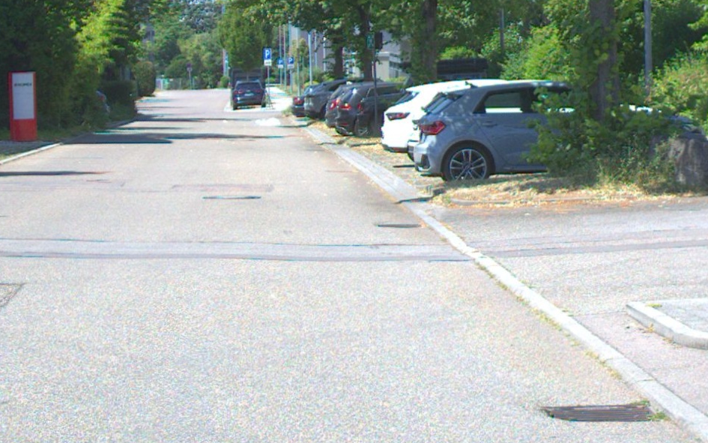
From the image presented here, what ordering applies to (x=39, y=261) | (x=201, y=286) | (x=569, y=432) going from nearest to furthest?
1. (x=569, y=432)
2. (x=201, y=286)
3. (x=39, y=261)

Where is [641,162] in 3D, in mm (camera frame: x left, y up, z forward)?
(-3431, 701, 30581)

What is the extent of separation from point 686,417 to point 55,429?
2.90m

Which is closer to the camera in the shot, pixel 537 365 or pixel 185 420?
pixel 185 420

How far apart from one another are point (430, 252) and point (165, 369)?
10170mm

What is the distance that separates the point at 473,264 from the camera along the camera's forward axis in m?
22.1

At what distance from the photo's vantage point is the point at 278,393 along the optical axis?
1297 centimetres

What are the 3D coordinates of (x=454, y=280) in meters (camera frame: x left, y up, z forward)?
(-0.80, -0.47, 20.37)

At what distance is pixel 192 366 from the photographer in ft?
46.2

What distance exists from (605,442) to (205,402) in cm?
229

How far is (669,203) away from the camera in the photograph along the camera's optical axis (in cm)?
2919

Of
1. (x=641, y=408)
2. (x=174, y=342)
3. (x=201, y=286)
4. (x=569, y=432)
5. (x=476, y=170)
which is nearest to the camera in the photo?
(x=569, y=432)

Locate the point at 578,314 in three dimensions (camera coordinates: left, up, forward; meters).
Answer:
(-1.49, -0.61, 17.03)

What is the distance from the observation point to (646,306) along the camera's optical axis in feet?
56.6

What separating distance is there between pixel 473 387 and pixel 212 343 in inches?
103

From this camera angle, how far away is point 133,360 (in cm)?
1446

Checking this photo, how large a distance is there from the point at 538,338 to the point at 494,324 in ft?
2.85

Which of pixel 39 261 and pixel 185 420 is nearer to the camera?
pixel 185 420

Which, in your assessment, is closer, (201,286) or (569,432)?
(569,432)

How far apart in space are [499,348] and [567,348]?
0.41 meters

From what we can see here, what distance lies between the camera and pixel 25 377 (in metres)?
13.6

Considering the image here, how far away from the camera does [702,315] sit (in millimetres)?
15636

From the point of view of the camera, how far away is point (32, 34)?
7060 cm
